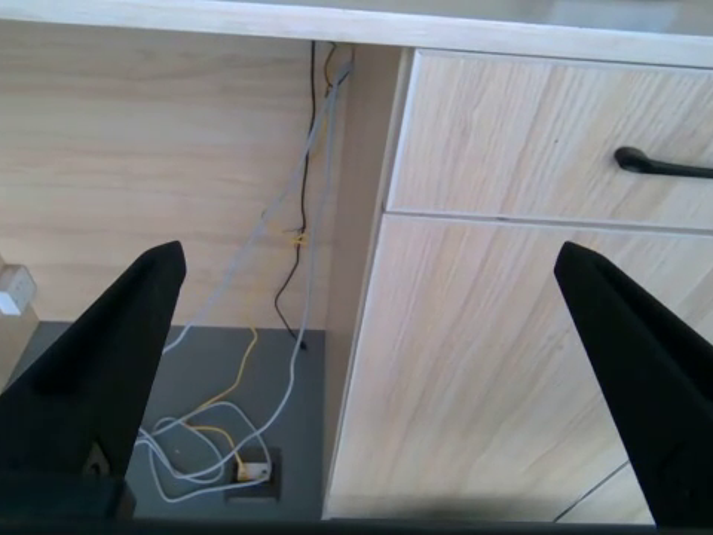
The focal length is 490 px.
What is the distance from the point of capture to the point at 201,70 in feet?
2.546

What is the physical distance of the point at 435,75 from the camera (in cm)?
30.5

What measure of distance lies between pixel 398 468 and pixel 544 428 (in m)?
0.221

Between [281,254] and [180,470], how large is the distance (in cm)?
50.1

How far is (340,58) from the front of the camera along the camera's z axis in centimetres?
74.8

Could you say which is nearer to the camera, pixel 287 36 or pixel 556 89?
pixel 287 36

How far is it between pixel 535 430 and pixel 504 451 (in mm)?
64

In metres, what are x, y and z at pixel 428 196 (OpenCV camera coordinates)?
(0.055, -0.053, 0.382)

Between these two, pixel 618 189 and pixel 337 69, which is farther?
pixel 337 69

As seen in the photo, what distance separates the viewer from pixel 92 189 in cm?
92.8

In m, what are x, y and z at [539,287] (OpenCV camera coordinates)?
(0.175, 0.021, 0.475)

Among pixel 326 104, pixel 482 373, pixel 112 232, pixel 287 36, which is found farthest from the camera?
pixel 112 232

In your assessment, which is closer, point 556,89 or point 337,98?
point 556,89

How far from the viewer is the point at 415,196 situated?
381 mm

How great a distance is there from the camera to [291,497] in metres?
0.993

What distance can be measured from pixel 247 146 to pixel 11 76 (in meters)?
0.387

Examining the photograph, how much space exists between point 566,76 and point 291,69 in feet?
1.817

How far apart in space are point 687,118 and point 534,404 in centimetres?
40.8

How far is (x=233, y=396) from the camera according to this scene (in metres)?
1.107

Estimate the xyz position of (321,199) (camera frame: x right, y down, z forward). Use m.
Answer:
(-0.068, -0.126, 0.945)

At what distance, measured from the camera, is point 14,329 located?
3.503 ft

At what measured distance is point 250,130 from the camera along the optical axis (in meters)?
0.849

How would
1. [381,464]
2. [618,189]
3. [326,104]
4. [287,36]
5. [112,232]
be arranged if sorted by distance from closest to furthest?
[287,36] → [618,189] → [381,464] → [326,104] → [112,232]
